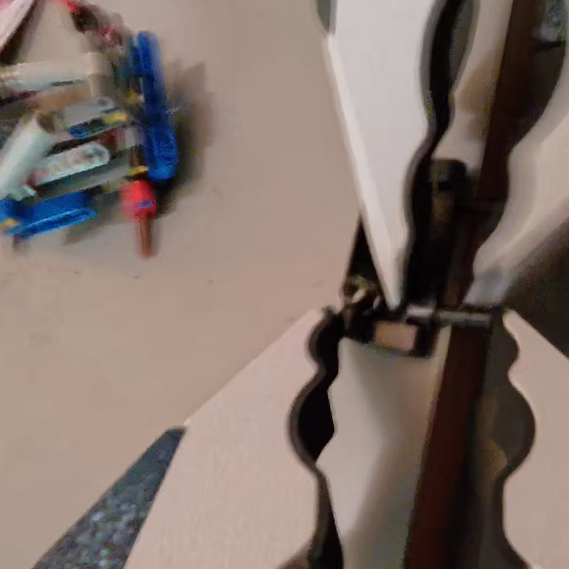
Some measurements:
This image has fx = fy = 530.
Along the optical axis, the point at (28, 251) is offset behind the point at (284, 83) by 5.2cm.
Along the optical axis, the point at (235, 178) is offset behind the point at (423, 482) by 8.1cm.
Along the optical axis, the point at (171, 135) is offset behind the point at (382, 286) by 7.3cm.
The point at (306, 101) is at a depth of 20.2cm.
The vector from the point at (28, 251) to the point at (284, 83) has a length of 13.2cm.
